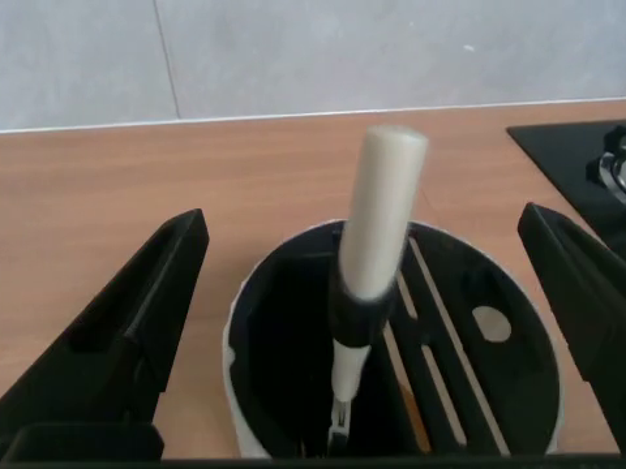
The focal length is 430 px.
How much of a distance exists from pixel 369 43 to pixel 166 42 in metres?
0.273

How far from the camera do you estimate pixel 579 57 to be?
0.666 metres

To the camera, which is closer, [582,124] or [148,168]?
[148,168]

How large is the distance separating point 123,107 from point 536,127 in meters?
0.631

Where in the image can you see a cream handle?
(377, 214)

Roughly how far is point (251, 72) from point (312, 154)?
0.500ft

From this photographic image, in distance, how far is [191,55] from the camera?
1.866 feet

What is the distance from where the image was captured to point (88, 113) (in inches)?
23.14

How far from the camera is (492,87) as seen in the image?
0.683 metres

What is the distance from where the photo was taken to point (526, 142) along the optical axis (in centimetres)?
62.9

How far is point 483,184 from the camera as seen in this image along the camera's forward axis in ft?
1.814

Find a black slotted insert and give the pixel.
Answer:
[470,349]

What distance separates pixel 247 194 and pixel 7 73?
0.340 meters

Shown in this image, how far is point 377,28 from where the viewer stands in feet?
1.903

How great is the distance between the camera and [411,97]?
671 mm

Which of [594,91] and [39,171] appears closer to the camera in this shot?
[39,171]

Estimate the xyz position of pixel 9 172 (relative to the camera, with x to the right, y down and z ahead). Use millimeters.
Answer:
(-350, -72, 500)

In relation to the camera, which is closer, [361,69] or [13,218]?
[13,218]

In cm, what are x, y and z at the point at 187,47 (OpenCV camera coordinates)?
(-16.4, -24.5, 56.0)
